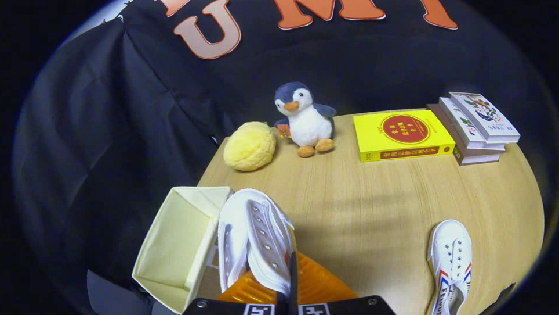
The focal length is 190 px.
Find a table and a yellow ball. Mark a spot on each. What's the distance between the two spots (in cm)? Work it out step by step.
Table: pixel (367, 203), depth ≈ 37.7 cm
Yellow ball: pixel (250, 146), depth ≈ 51.9 cm
Difference in the image plane ≈ 31.5 cm
Depth difference = 51.9 − 37.7 = 14.2 cm
Total distance = √(difference in the image plane² + depth difference²) = √(31.5² + 14.2²) = 34.6 cm
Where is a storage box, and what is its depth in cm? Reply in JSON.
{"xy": [176, 243], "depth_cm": 37.5}
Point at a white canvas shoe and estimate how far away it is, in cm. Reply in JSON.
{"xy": [255, 238], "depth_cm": 12.2}
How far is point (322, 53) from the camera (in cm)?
51.4
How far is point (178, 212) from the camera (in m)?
0.39
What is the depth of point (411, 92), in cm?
51.5
